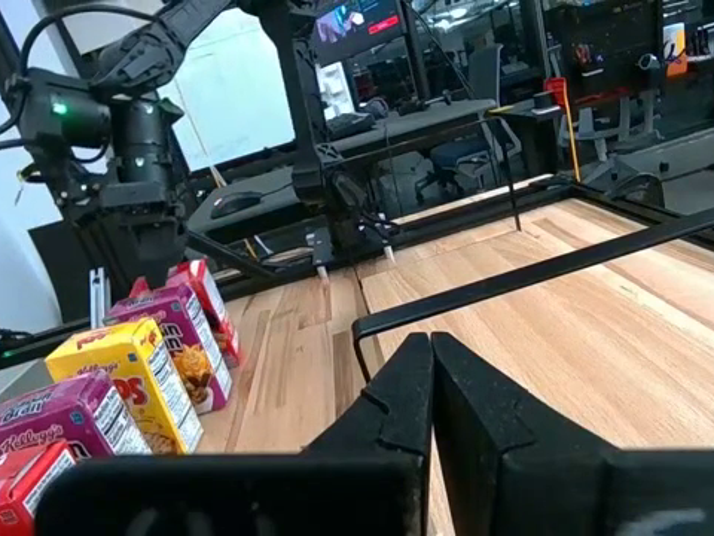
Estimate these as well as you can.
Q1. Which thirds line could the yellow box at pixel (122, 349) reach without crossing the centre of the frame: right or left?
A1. Left.

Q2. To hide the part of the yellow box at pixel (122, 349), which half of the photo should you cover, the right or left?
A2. Left.

